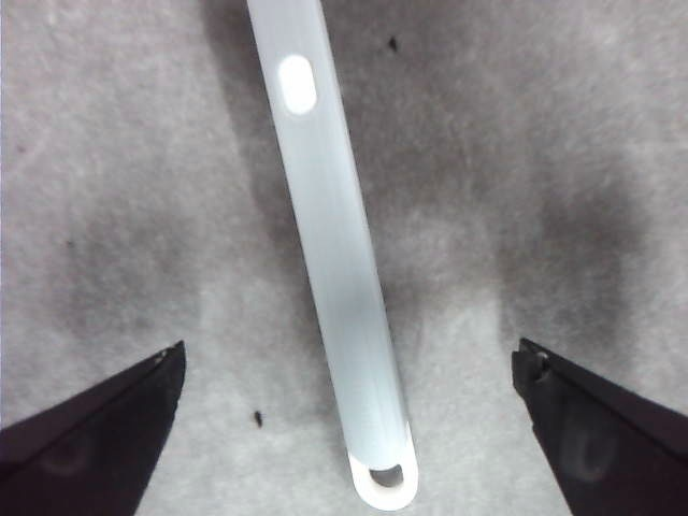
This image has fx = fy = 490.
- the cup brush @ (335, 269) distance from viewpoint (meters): 0.133
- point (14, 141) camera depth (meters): 0.150
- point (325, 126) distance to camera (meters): 0.129
